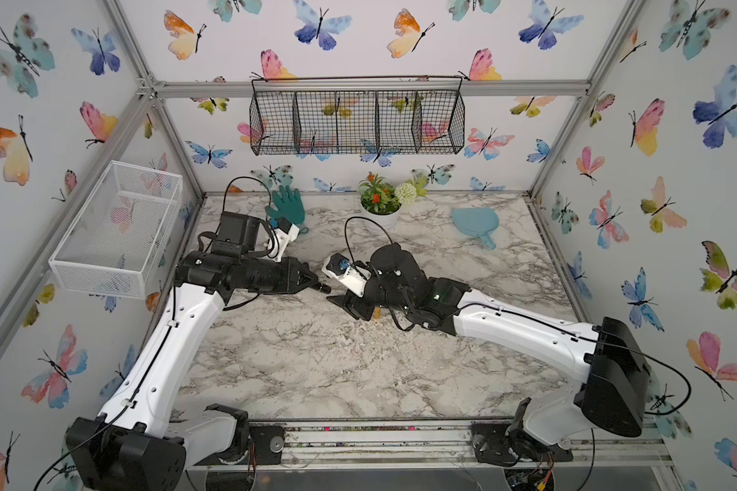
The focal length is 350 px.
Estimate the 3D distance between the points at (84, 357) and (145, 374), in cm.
48.2
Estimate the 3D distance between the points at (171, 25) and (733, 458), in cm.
143.2
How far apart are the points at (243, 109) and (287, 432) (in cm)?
77.6
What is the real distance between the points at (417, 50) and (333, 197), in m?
0.532
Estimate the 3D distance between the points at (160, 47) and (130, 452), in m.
0.898
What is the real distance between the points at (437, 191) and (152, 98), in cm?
93.4
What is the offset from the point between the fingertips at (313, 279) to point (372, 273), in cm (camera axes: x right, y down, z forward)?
11.9, -1.7, -2.9
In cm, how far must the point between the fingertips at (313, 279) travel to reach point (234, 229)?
22.2
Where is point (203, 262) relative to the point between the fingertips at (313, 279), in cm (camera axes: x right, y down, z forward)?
-13.8, -5.8, -21.7
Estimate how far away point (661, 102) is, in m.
0.760
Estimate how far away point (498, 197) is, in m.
1.227
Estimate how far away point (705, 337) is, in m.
0.664
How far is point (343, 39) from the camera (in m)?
0.875
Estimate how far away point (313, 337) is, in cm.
90.7
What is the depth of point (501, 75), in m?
0.955
